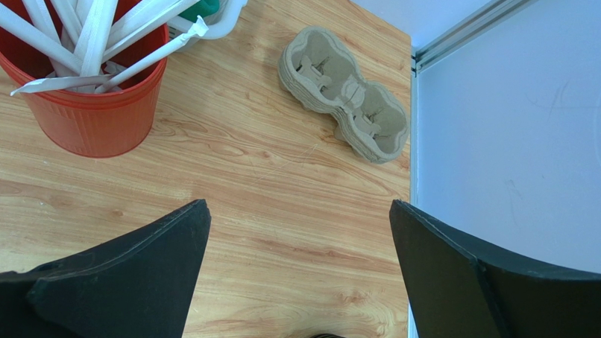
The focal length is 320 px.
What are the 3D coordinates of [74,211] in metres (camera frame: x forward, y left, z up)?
(0.311, 0.219, -0.041)

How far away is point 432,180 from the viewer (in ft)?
1.904

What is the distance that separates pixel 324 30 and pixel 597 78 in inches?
13.88

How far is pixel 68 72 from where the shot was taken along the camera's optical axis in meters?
0.257

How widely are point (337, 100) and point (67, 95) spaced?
0.996ft

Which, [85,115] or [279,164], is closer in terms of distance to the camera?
[85,115]

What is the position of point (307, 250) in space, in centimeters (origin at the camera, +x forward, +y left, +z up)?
(42.1, -1.0, -10.7)

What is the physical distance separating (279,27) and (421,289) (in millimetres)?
458

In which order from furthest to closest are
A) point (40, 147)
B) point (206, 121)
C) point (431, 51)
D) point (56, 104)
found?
point (431, 51)
point (206, 121)
point (40, 147)
point (56, 104)

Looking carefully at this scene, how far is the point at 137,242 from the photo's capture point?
94mm

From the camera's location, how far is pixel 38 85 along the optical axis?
161 mm

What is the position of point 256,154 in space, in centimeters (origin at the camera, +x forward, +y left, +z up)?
(41.8, 5.7, 1.9)

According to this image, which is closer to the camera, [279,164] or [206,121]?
[206,121]

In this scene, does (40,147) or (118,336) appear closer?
(118,336)

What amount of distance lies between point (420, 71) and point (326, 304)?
0.509 metres

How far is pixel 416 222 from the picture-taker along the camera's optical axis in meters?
0.117

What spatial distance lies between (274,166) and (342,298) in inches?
7.88

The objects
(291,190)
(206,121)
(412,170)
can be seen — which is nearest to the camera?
(206,121)

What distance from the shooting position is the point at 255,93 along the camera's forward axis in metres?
0.438

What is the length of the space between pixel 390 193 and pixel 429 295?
0.422 m

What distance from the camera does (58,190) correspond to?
308 mm

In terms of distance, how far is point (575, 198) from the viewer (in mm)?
387

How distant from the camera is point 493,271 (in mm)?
70
